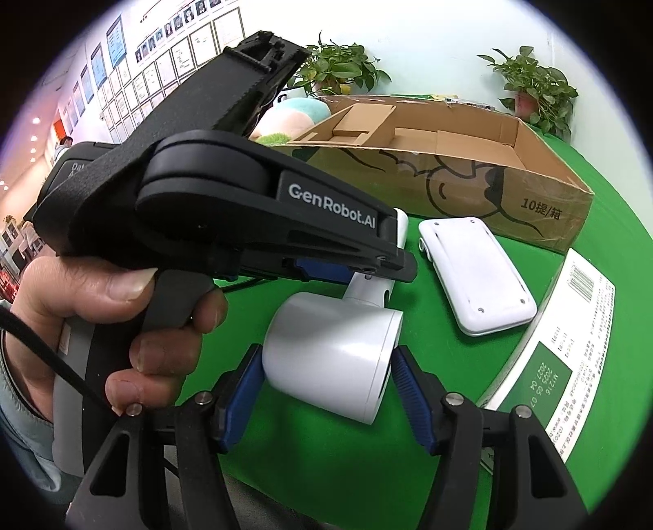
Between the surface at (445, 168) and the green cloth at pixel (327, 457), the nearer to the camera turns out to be the green cloth at pixel (327, 457).
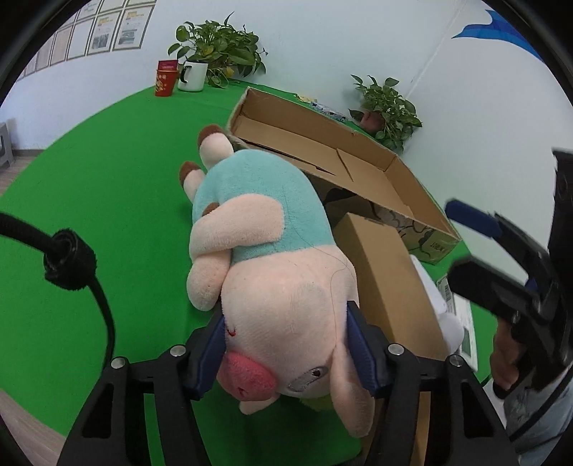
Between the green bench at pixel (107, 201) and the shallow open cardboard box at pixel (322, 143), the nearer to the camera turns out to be the green bench.
